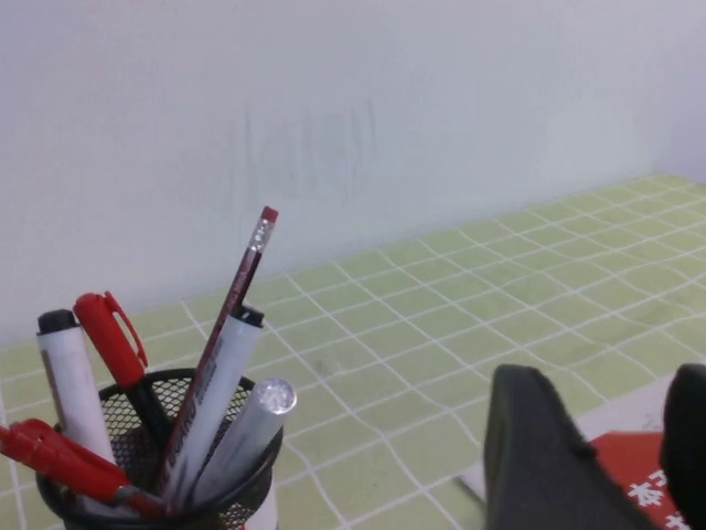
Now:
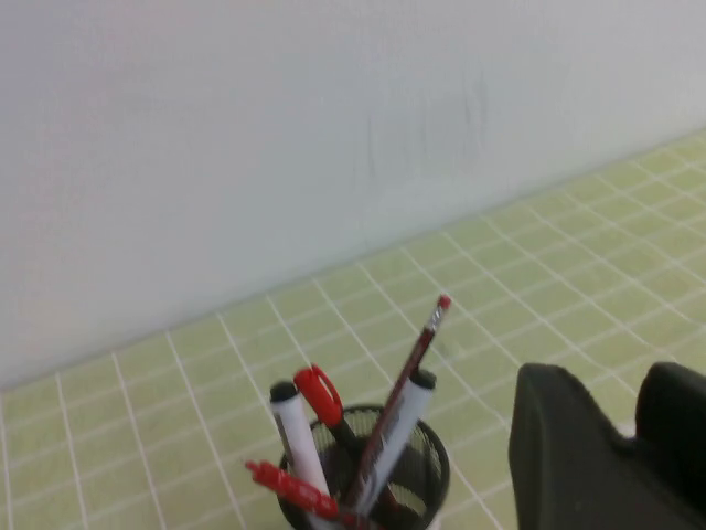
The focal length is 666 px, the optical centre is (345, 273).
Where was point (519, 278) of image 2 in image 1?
[410, 303]
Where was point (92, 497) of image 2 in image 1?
out of view
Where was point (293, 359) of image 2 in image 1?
hidden
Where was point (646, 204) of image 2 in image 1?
[544, 244]
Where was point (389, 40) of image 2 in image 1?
[271, 31]
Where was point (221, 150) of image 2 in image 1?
[68, 126]
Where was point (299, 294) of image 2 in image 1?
[159, 315]
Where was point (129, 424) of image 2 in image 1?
out of view
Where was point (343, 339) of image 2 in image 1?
hidden
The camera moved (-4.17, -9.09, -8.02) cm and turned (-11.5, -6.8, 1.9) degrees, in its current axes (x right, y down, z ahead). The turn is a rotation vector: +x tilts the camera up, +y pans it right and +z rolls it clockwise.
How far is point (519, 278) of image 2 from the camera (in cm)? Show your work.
In image 1: (410, 303)
Lens distortion: small
Corrected for the turn = (410, 303) rotated by (11.5, 6.8, -1.9) degrees = (491, 164)
Disparity in y = 164 − 278 = -114 px
Pixels from centre = 164 − 273 = -109 px
Depth = (focal length × move down − pixels from centre × move ahead) ÷ disparity = (666 × (-9.09) − (-109) × (-8.02)) ÷ (-114) = (-6053.94 − 874.18) ÷ (-114) = -6928.12 ÷ (-114) = 60.8 cm
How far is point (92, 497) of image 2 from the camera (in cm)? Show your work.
In image 1: out of view, so can't triangulate
Depth ≈ 47.5 cm
